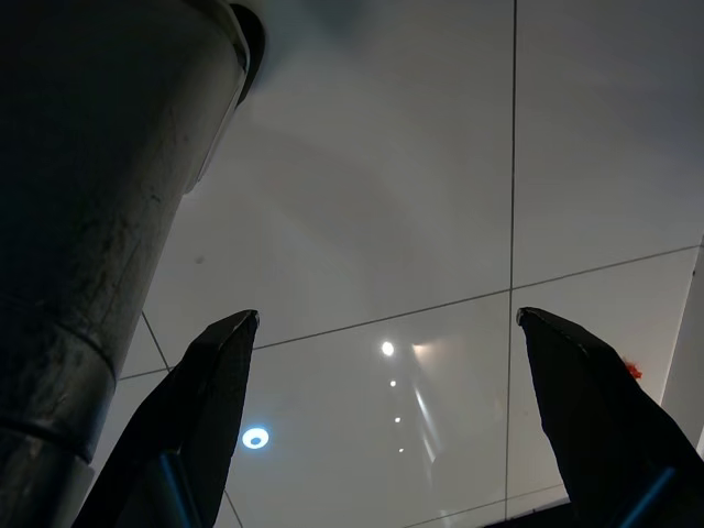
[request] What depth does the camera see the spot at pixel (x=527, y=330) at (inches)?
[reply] 4.3 in
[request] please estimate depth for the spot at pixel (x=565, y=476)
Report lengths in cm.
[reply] 8.8 cm
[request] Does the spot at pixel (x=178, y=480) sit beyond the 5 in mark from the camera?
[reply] No
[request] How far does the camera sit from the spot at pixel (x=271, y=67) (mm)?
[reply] 554 mm
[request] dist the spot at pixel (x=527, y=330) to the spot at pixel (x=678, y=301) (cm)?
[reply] 100.6 cm
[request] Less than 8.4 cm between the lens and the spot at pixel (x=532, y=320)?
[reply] No
